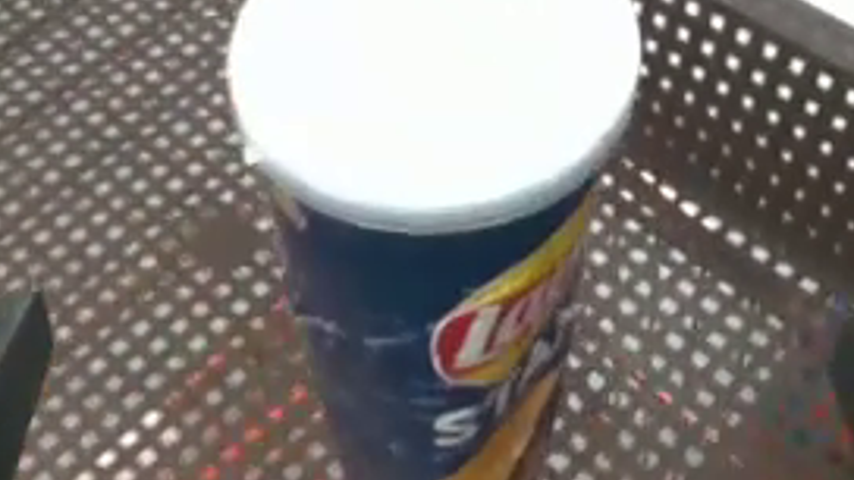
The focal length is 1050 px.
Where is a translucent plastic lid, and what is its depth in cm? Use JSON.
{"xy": [437, 48], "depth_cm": 18.3}
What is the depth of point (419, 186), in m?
0.17
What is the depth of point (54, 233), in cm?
44.8
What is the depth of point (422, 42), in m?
0.18
